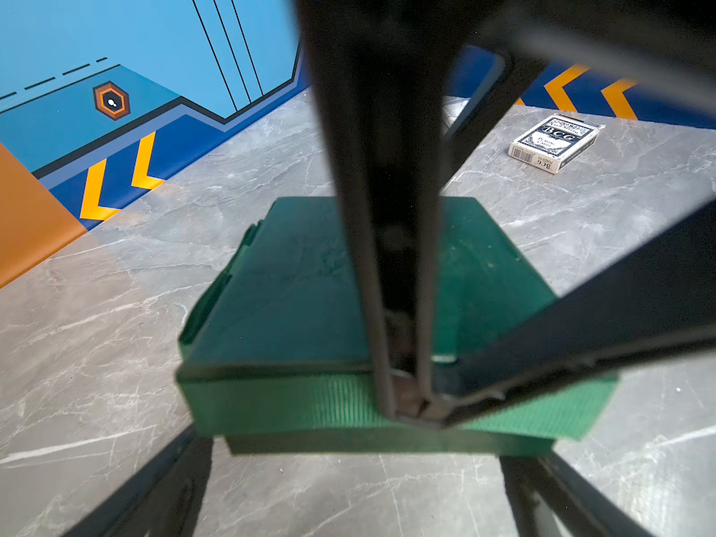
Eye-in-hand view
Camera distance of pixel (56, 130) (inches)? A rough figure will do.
Roughly 16 in from the viewpoint.

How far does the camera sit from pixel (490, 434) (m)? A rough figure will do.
I'd estimate 0.08 m.

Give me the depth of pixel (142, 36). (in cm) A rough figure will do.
Maybe 44 cm.

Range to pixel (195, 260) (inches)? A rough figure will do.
Looks like 14 in.

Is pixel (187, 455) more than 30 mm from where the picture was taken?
Yes.

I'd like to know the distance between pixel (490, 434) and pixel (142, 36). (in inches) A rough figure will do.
Best guess: 24 in.

